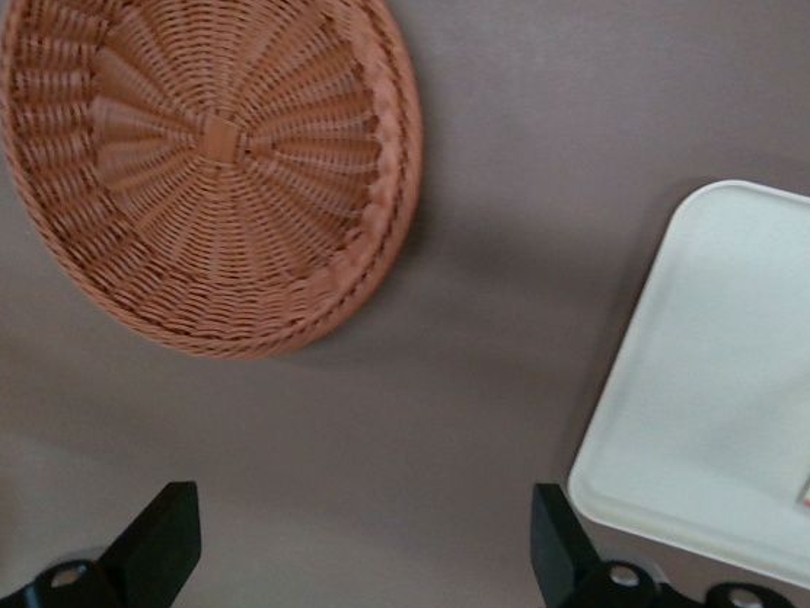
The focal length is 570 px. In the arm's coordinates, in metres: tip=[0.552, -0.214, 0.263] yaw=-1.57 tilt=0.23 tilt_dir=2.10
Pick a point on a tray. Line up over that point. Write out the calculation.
Tray: pixel (758, 391)
Where the gripper would land: (462, 283)
Offset right in the image ≈ 0.205 m
Offset up in the image ≈ -0.069 m
Image right, in the arm's axes = (cos(yaw), sin(yaw)) = (cos(-1.57), sin(-1.57)) = (0.001, -1.000)
Image up, in the arm's axes = (-sin(yaw), cos(yaw)) = (1.000, 0.001)
Move = offset right · image right + offset up · image up = 0.205 · (0.001, -1.000) + (-0.069) · (1.000, 0.001) = (-0.069, -0.205) m
Target = tip + move = (0.552, -0.214) + (-0.069, -0.205) = (0.483, -0.419) m
Distance to move = √((-0.069)² + (-0.205)²) = 0.216 m
Lined up before the move (within 0.02 m)? 0.216 ≥ 0.02, so no
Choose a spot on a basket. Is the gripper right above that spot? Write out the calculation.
Basket: pixel (206, 143)
Where the gripper would land: (462, 283)
Offset right in the image ≈ -0.183 m
Offset up in the image ≈ 0.099 m
Image right, in the arm's axes = (cos(yaw), sin(yaw)) = (cos(-1.57), sin(-1.57)) = (0.001, -1.000)
Image up, in the arm's axes = (-sin(yaw), cos(yaw)) = (1.000, 0.001)
Move = offset right · image right + offset up · image up = -0.183 · (0.001, -1.000) + 0.099 · (1.000, 0.001) = (0.099, 0.183) m
Target = tip + move = (0.552, -0.214) + (0.099, 0.183) = (0.651, -0.031) m
Distance to move = √(0.099² + 0.183²) = 0.208 m
Lined up (within 0.02 m)? 0.208 ≥ 0.02, so no
